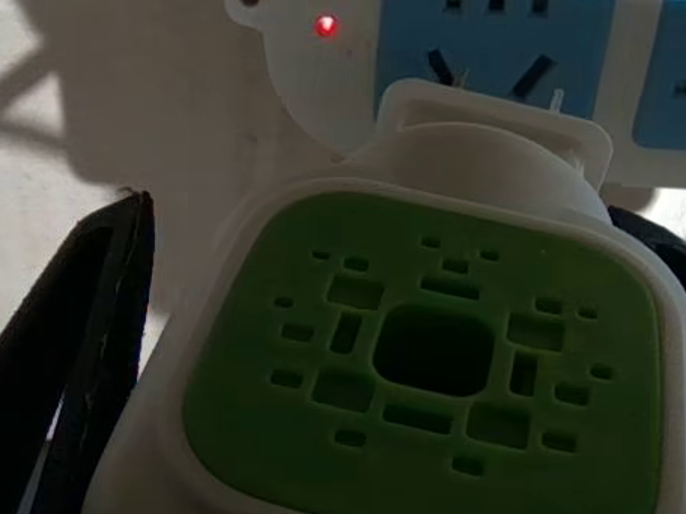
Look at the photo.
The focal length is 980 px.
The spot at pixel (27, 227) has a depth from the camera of 22.8 centimeters.
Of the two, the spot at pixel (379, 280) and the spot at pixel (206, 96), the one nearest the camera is the spot at pixel (379, 280).
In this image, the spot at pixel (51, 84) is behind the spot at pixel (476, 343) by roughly 11.6 centimeters.
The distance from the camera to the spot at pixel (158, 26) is 20.0 centimeters.
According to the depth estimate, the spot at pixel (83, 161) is 21.8 centimeters from the camera.
